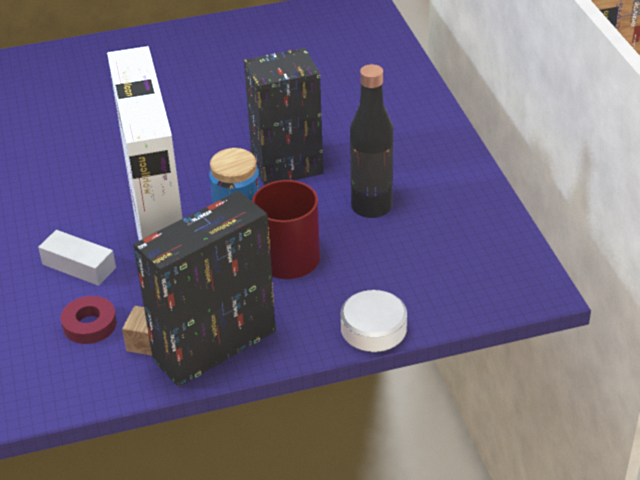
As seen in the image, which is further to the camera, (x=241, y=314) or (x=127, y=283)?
(x=127, y=283)

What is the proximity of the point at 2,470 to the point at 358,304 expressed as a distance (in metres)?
1.34

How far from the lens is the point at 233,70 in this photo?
2068 mm

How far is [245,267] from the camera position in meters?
1.50

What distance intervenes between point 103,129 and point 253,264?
555 millimetres

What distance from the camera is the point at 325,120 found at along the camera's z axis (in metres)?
1.95

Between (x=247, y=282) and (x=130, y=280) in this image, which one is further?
(x=130, y=280)

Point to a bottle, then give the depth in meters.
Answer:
[371,149], 1.691 meters

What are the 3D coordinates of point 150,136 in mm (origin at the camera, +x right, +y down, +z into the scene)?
(-195, -119, 1420)

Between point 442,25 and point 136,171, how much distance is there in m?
1.01

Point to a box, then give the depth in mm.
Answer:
(285, 115), 1760 mm

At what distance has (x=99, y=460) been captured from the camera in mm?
2648

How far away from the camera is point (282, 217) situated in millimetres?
1717

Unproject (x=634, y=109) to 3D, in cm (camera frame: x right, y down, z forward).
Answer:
(40.9, -17.0, 160.6)

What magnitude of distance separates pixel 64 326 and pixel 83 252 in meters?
0.13

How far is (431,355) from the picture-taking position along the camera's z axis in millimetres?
1591

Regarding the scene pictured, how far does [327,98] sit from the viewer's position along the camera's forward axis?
2.00m

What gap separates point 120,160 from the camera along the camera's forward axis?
1.89 meters

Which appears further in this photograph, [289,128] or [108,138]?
[108,138]
